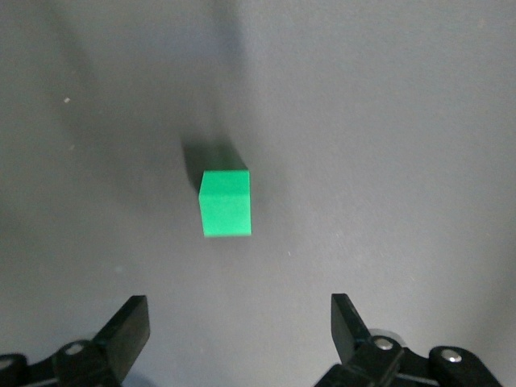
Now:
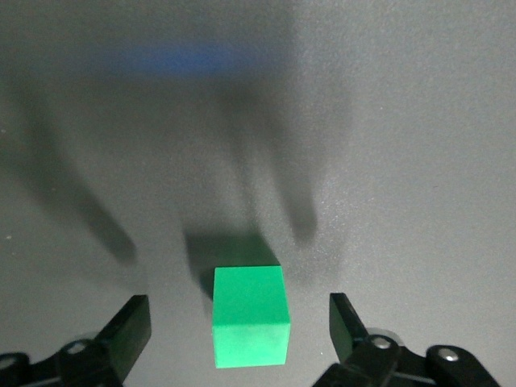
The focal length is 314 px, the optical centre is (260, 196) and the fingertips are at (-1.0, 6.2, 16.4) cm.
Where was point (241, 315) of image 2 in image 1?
[218, 190]
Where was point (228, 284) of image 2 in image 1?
[211, 178]
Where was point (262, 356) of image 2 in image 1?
[235, 226]
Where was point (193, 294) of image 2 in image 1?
[189, 192]
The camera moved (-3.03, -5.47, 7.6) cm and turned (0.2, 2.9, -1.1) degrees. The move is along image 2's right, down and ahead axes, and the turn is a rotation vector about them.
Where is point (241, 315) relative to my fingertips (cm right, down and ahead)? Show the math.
Match in image 1: (218, 190)
Lens distortion: small
Corrected for the turn = (218, 190) rotated by (-0.2, -2.9, 1.1) degrees = (202, 190)
Parallax in y = 190 − 315 = -125 px
Pixels from centre = 190 − 196 = -6 px
Depth = (focal length × move down − pixels from centre × move ahead) / parallax = (314 × (-5.47) − (-6) × 7.6) / (-125) = (-1717.58 − (-45.6)) / (-125) = -1671.98 / (-125) = 13.4 cm
Right of the camera = (x − centre x) × depth / focal length = (241 − 260) × 13.4 / 314 = -0.8 cm
Down from the camera = (y − centre y) × depth / focal length = (315 − 196) × 13.4 / 314 = 5.1 cm
From the fingertips = (right, down, depth) − fingertips = (-0.8, 5.1, 13.4) − (-1.0, 6.2, 16.4) = (0.2, -1.1, -3.0) cm
Would closing now pinch that exact spot? maybe
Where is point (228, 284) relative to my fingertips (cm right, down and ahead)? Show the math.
Match in image 1: (211, 178)
Lens distortion: small
Corrected for the turn = (211, 178) rotated by (-0.2, -2.9, 1.1) degrees = (195, 178)
Parallax in y = 178 − 284 = -106 px
Pixels from centre = 178 − 196 = -18 px
Depth = (focal length × move down − pixels from centre × move ahead) / parallax = (314 × (-5.47) − (-18) × 7.6) / (-106) = (-1717.58 − (-136.8)) / (-106) = -1580.78 / (-106) = 14.9 cm
Right of the camera = (x − centre x) × depth / focal length = (228 − 260) × 14.9 / 314 = -1.5 cm
Down from the camera = (y − centre y) × depth / focal length = (284 − 196) × 14.9 / 314 = 4.2 cm
From the fingertips = (right, down, depth) − fingertips = (-1.5, 4.2, 14.9) − (-1.0, 6.2, 16.4) = (-0.5, -2.0, -1.5) cm
Would closing now pinch that exact spot? no
